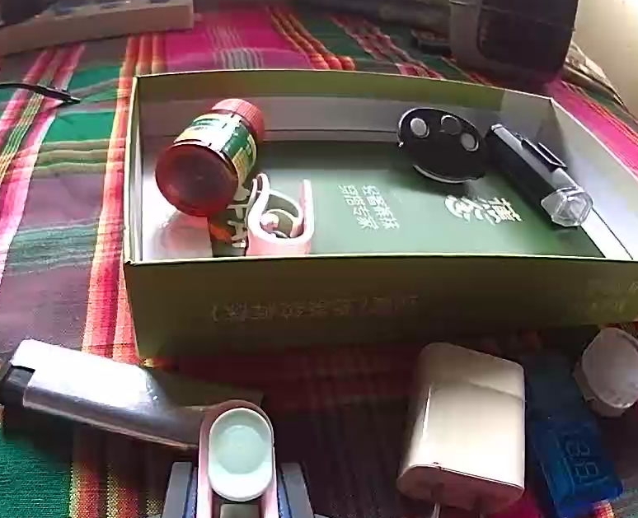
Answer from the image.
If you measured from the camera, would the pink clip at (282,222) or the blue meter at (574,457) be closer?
The blue meter, by the look of it.
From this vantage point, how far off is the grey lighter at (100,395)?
12.0 cm or so.
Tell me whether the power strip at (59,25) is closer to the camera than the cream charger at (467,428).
Nope
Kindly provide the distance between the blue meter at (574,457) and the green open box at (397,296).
7.1 cm
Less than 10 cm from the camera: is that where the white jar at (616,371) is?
Nope
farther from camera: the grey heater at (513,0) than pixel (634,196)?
Yep
